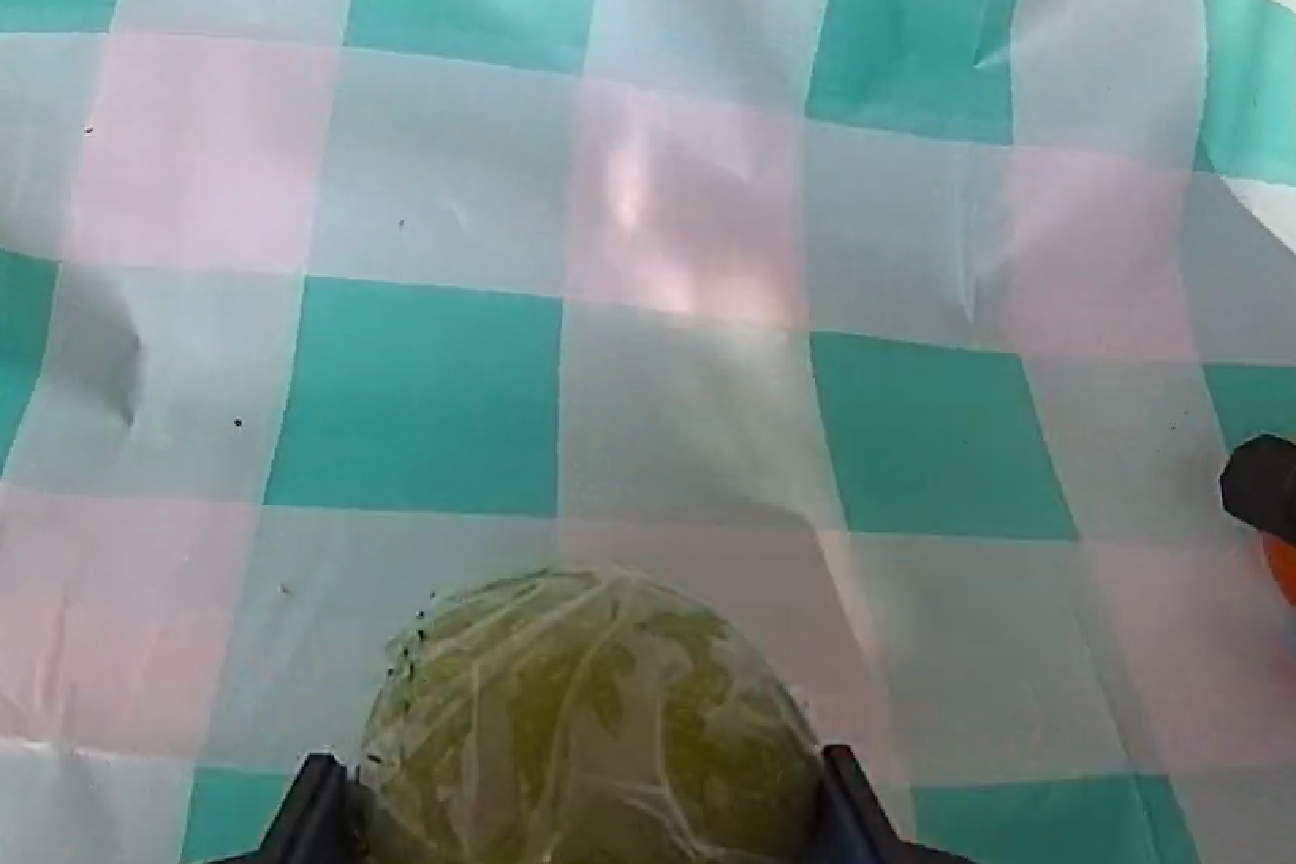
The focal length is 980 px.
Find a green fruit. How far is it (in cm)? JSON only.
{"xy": [583, 766], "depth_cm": 9.6}
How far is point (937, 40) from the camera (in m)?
0.212
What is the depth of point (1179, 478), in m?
0.205
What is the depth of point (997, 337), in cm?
22.4
